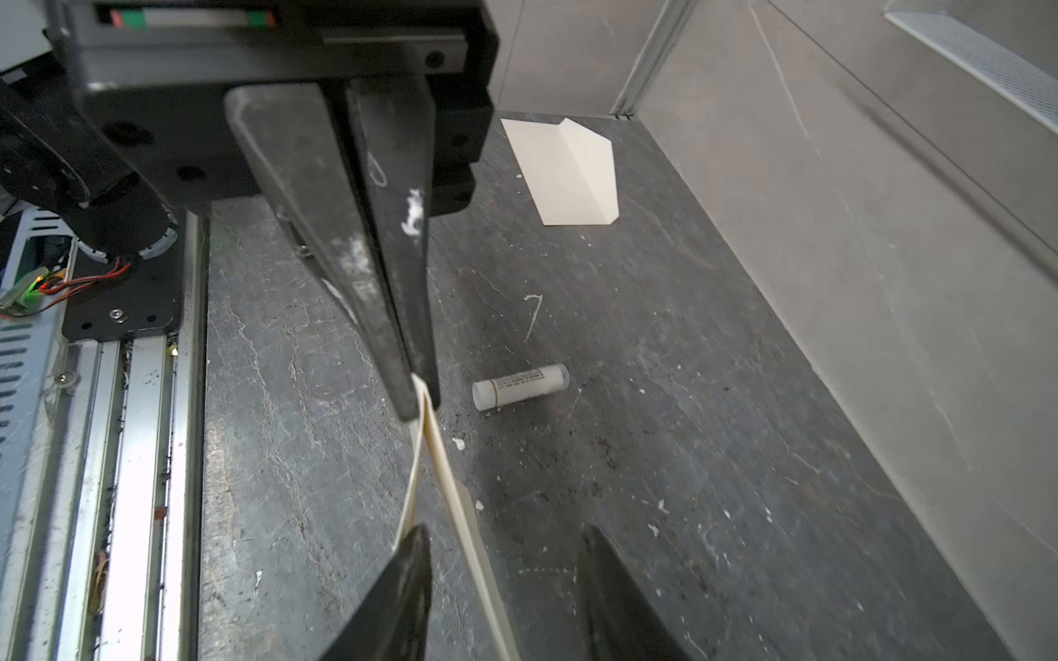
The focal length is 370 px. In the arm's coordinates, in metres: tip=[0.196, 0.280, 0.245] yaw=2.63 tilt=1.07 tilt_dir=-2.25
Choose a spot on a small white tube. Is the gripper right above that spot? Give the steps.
Small white tube: pixel (538, 382)
Going straight down, the gripper lands at: (410, 572)
Offset right in the picture ~ 0.099 m
Offset up in the picture ~ 0.148 m
Picture right, in the arm's axes = (cos(yaw), sin(yaw)) = (cos(2.63), sin(2.63)) = (-0.872, 0.490)
Picture up, in the arm's axes = (-sin(yaw), cos(yaw)) = (-0.490, -0.872)
Move = offset right * picture right + offset up * picture up = 0.099 * (-0.872, 0.490) + 0.148 * (-0.490, -0.872) = (-0.159, -0.081) m
Target = tip + move = (0.196, 0.280) + (-0.159, -0.081) = (0.037, 0.199) m
Distance to move = sqrt((-0.159)**2 + (-0.081)**2) = 0.178 m
Lined up (within 0.02 m)? 0.178 >= 0.02, so no
